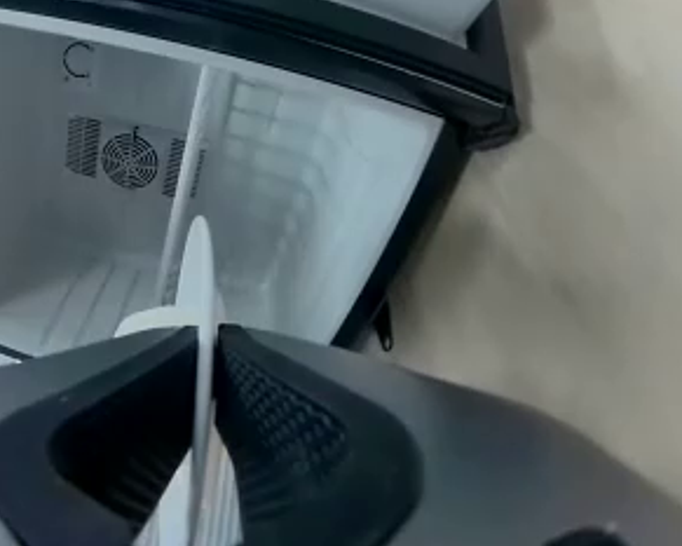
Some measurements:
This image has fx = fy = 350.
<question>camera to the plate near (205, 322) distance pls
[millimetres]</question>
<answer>The plate near (205, 322) has a depth from the camera of 106 mm.</answer>
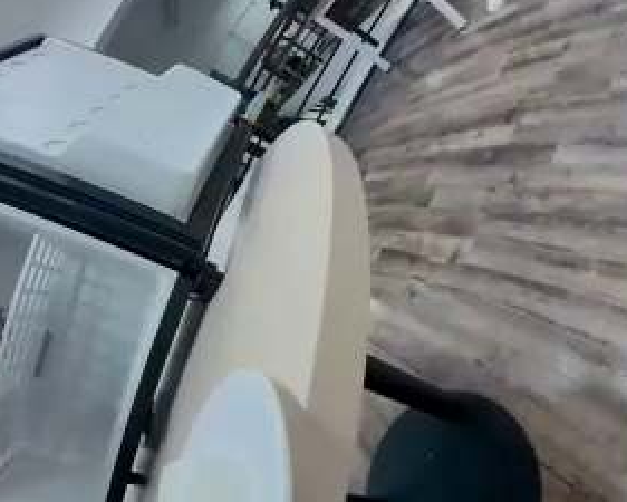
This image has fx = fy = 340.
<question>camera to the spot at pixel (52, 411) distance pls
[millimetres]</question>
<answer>The spot at pixel (52, 411) has a depth from the camera of 441 mm.</answer>
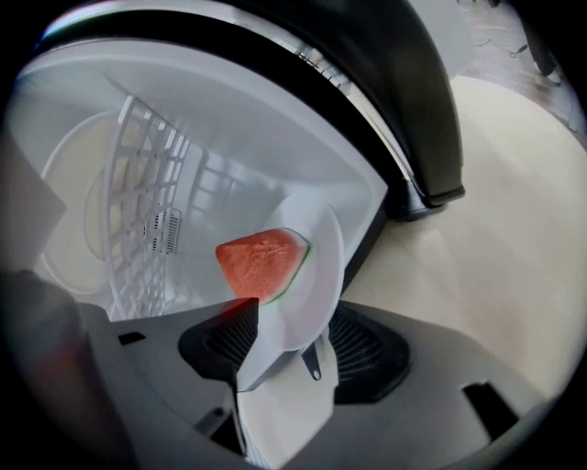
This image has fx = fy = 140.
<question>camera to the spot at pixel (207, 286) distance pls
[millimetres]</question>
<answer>The spot at pixel (207, 286) has a depth from the camera of 287 mm.</answer>
